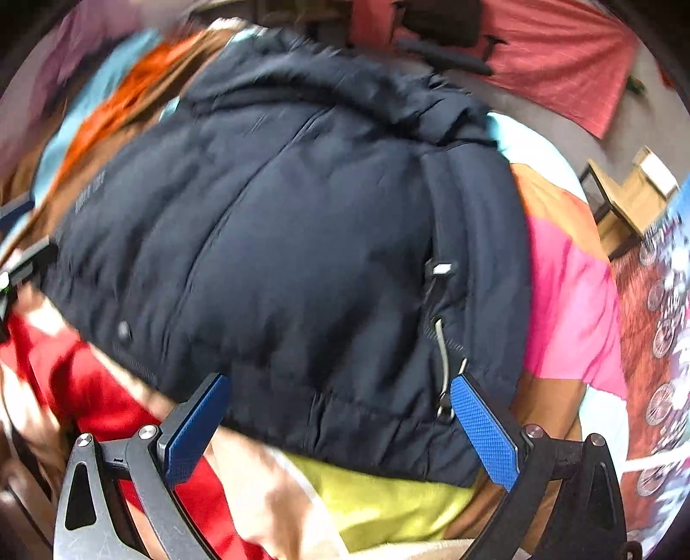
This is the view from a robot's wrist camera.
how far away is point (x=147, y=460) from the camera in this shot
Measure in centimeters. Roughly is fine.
That's 5 cm.

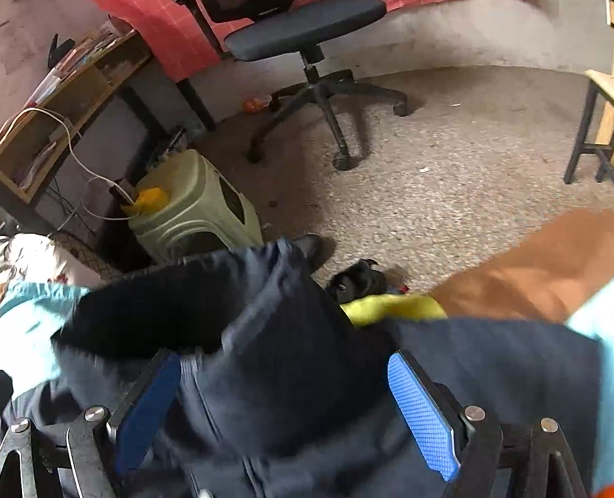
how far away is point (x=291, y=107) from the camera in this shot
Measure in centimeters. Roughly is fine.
That's 104 cm.

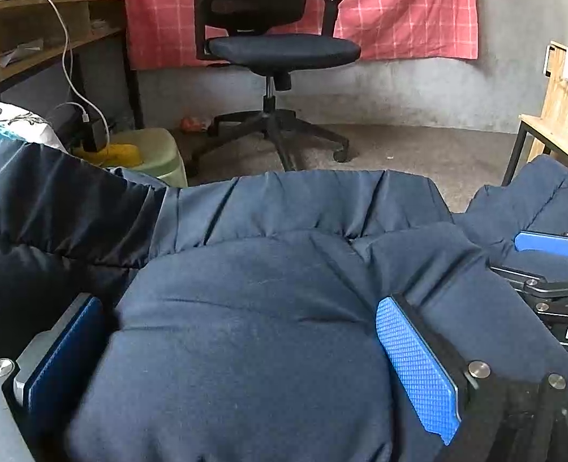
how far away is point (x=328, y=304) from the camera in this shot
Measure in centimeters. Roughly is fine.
That's 12 cm.

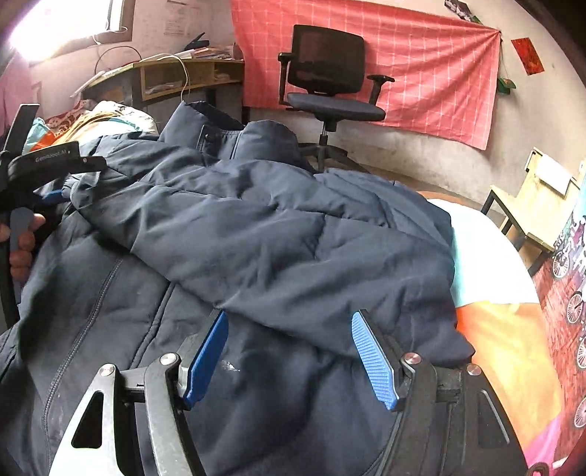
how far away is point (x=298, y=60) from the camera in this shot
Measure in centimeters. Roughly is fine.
That's 102 cm.

